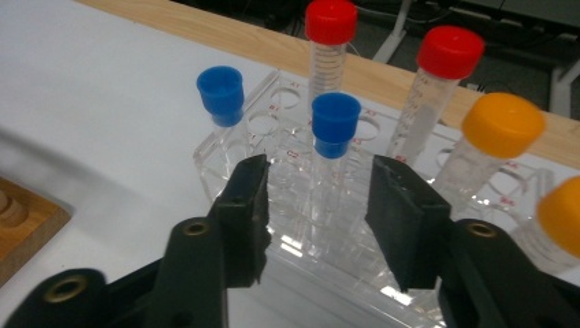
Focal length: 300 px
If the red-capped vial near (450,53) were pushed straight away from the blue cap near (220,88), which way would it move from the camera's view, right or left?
right

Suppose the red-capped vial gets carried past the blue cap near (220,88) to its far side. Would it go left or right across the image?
left

